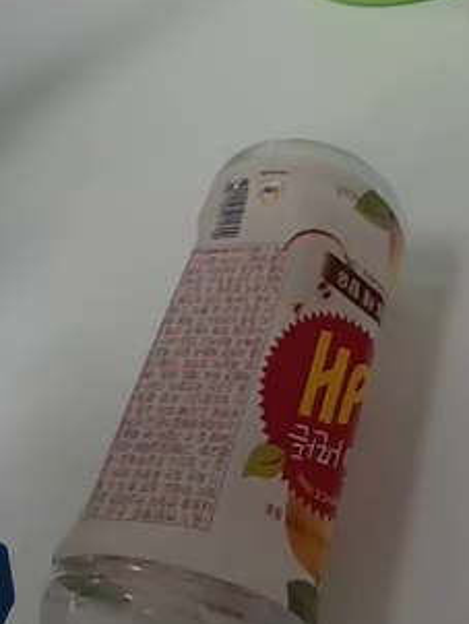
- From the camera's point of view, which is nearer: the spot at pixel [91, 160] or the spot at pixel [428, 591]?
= spot at pixel [428, 591]
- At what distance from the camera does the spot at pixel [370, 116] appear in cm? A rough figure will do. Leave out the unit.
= 36
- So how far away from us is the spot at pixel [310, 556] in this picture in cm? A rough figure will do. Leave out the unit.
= 20
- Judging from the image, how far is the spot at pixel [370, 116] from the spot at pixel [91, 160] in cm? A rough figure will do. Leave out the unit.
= 15
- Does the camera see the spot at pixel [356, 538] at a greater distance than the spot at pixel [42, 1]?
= Nope.
